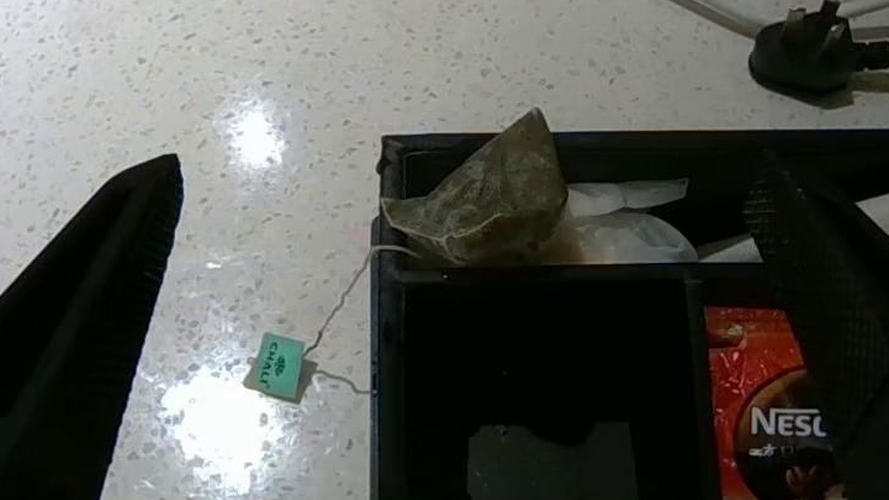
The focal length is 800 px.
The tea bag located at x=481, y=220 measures 3.9 centimeters across.
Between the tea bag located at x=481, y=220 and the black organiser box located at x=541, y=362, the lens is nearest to the tea bag.
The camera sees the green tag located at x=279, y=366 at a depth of 27.4 centimeters.
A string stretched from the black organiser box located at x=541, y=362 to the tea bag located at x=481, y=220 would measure 6.5 centimeters.
